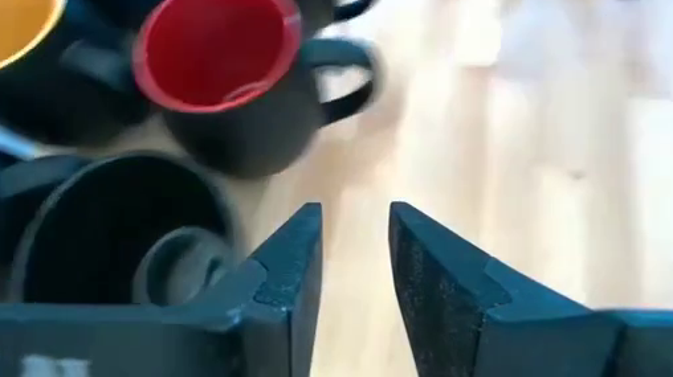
vertical gripper-frame offset to the mug at (13,58)?
Options: down: 0.021 meters | up: 0.021 meters
Answer: up: 0.021 meters
What depth does the camera see the mug at (13,58) at?
Options: 0.426 meters | 0.219 meters
Answer: 0.219 meters
Should the hand be moved left or right to match up with the mug at (13,58)?
Options: right | left
Answer: left
